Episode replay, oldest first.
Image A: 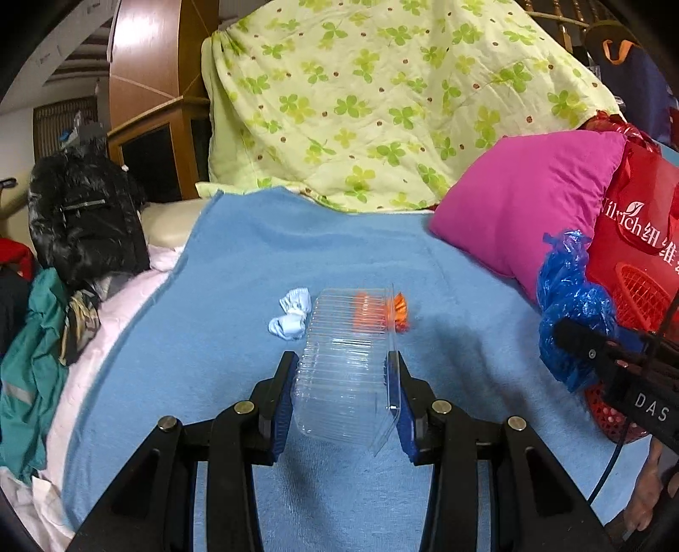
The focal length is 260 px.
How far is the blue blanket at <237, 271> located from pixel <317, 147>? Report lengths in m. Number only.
0.552
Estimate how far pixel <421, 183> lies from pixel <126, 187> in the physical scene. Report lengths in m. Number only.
0.973
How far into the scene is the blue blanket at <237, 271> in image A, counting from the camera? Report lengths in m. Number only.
0.458
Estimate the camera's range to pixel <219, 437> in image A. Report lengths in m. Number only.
0.062
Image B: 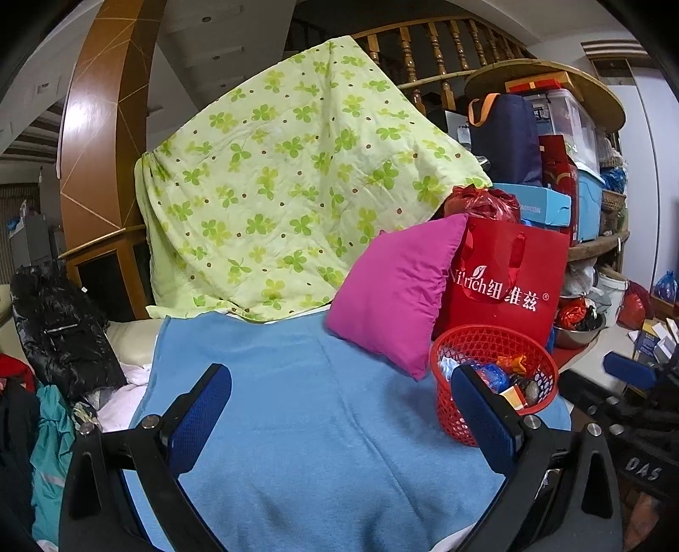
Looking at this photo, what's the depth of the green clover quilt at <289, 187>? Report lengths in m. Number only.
1.086
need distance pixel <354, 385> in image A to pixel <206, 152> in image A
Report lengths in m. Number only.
1.076
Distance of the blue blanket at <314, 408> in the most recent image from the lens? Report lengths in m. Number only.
0.489
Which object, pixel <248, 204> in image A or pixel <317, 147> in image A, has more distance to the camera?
pixel <317, 147> in image A
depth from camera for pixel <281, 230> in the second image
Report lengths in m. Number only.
1.112
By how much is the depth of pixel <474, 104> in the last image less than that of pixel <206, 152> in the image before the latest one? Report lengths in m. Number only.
0.171
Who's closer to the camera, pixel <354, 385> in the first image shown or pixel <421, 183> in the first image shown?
pixel <354, 385> in the first image shown
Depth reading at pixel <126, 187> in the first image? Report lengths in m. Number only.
0.565
